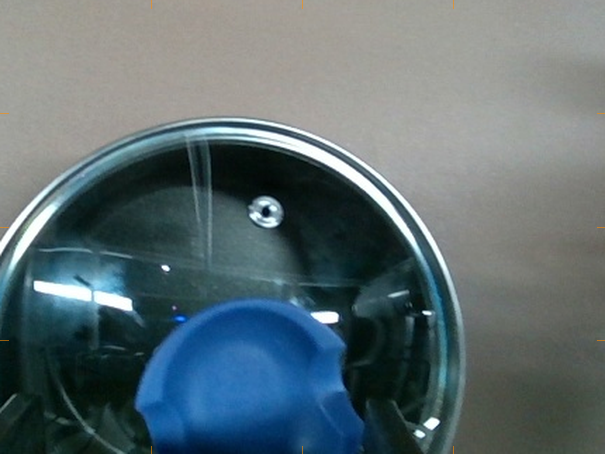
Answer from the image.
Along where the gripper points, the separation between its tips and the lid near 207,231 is 3.0 inches.
